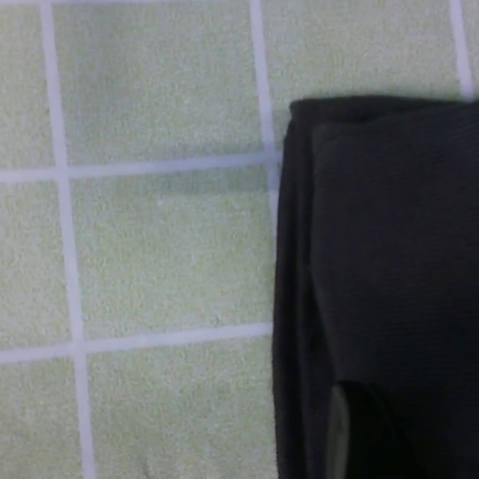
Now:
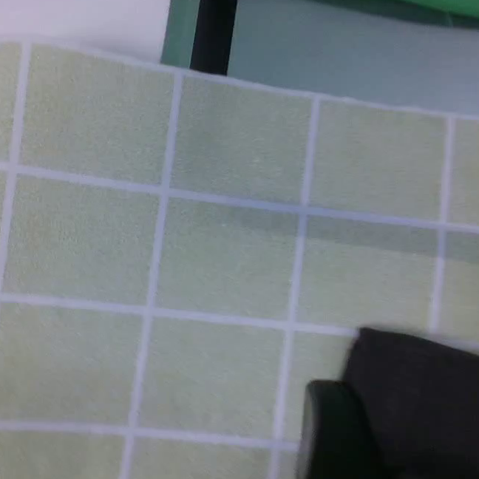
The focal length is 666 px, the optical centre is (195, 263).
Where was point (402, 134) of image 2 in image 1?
[386, 20]
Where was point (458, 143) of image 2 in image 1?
[467, 15]
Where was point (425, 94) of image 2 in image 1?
out of view
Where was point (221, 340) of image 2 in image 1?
[190, 366]
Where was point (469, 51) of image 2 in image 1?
out of view
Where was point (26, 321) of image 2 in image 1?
out of view
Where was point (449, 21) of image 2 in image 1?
out of view
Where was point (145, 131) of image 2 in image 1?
[17, 92]
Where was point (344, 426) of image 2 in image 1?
on the gripper
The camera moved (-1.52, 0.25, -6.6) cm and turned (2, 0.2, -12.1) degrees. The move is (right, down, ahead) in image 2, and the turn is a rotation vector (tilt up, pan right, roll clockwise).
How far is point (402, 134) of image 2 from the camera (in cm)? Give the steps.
In image 1: (386, 20)
Lens distortion: small
With the camera's turn undone = (386, 20) rotated by (-2, -0.2, 12.1) degrees = (425, 90)
Parallax in y = 90 - 134 = -44 px
Pixels from centre = 90 - 263 = -173 px
Depth = (focal length * move down - pixels from centre * move ahead) / parallax = (666 * 0.25 - (-173) * (-6.6)) / (-44) = (166.5 - 1141.8) / (-44) = -975.3 / (-44) = 22.2 cm
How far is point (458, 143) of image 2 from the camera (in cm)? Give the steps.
In image 1: (467, 15)
Lens distortion: small
With the camera's turn undone = (467, 15) rotated by (-2, -0.2, 12.1) degrees = (504, 102)
Parallax in x = 504 - 458 = 46 px
Pixels from centre = 504 - 195 = 309 px
Depth = (focal length * move right - pixels from centre * move ahead) / parallax = (666 * (-1.52) - 309 * (-6.6)) / 46 = (-1012.32 - (-2039.4)) / 46 = 1027.08 / 46 = 22.3 cm
